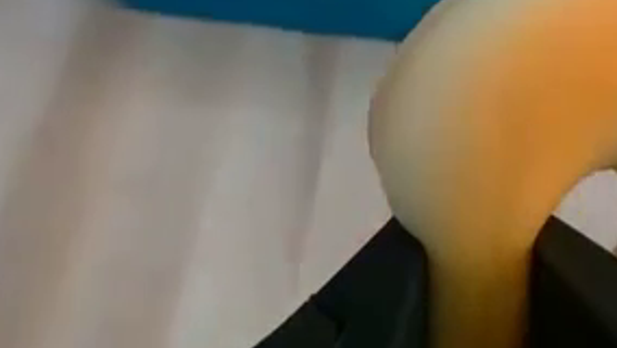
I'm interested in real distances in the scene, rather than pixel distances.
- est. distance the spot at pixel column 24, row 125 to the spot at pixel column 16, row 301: 8 cm.
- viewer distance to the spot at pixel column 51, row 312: 29 cm.
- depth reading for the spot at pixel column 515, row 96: 9 cm.
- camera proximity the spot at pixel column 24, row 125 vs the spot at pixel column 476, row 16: The spot at pixel column 476, row 16.
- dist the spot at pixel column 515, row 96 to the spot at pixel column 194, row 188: 25 cm.
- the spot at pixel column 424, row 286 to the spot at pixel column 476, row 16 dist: 3 cm.
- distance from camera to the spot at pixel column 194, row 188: 32 cm.
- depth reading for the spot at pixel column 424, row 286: 9 cm.
